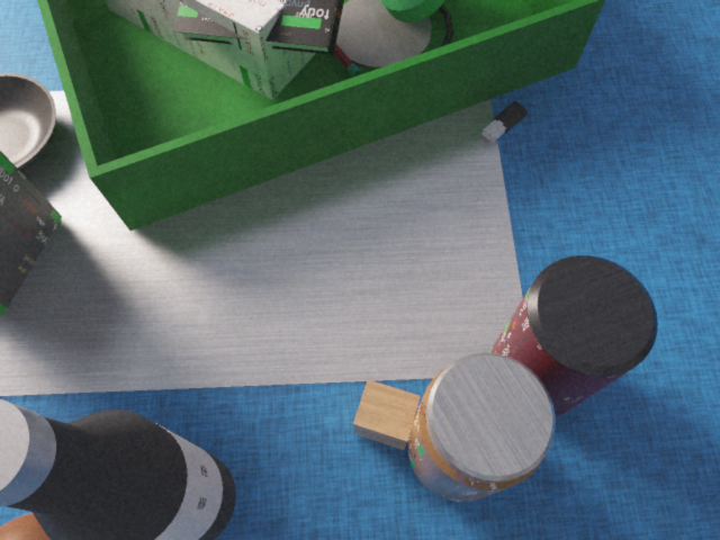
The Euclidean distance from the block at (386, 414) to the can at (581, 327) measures 13 centimeters.
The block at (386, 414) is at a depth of 37 centimeters.
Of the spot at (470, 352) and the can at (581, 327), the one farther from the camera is the spot at (470, 352).
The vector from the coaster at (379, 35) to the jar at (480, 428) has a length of 38 centimeters.
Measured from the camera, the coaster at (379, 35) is 54 centimeters away.
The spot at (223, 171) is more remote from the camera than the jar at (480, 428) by 17 centimeters.
